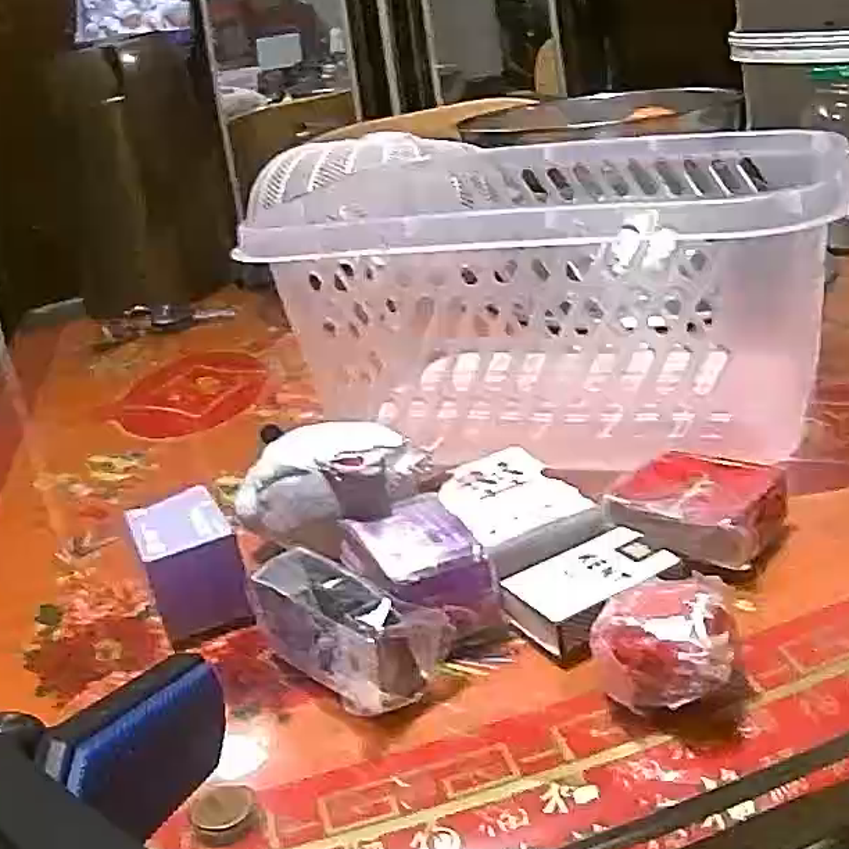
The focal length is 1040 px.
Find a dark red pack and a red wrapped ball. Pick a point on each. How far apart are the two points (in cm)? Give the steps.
Dark red pack: pixel (701, 508), depth ≈ 38.8 cm
Red wrapped ball: pixel (666, 640), depth ≈ 30.2 cm
Difference in the image plane ≈ 3.9 cm
Depth difference = 38.8 - 30.2 = 8.6 cm
Straight-line distance = √(difference in the image plane² + depth difference²) = √(3.9² + 8.6²) = 9.4 cm
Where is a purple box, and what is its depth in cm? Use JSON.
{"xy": [187, 563], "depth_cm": 37.7}
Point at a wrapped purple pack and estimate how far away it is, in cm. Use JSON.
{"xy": [347, 626], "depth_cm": 32.8}
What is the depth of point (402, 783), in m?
0.305
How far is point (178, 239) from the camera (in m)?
0.902
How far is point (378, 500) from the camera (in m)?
0.399
